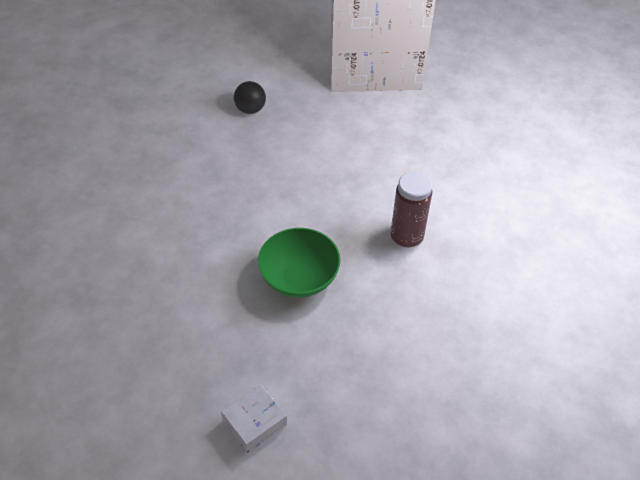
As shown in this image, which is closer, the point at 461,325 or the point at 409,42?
the point at 461,325

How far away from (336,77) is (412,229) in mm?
445

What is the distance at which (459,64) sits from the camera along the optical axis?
1671 mm

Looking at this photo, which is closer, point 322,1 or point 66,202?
point 66,202

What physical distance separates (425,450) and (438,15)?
1092mm

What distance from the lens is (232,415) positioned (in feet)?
3.622

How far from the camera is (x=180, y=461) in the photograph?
3.581 feet

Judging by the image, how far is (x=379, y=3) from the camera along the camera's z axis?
1.442m

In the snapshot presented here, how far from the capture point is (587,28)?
175.9 cm

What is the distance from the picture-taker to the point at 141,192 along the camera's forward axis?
142.1cm

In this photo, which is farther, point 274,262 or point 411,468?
point 274,262

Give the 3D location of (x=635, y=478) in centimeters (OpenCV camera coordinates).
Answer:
(45.6, 34.5, 108.3)

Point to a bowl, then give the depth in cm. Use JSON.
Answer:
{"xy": [299, 262], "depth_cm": 131.5}

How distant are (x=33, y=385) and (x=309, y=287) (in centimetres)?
46.6

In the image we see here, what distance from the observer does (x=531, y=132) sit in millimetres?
1535

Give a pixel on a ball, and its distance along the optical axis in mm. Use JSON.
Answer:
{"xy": [249, 97], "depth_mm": 1510}

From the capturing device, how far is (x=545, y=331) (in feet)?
4.057

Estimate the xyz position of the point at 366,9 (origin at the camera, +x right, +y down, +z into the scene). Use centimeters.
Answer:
(9.0, -44.6, 145.1)

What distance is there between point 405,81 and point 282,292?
61.1 cm
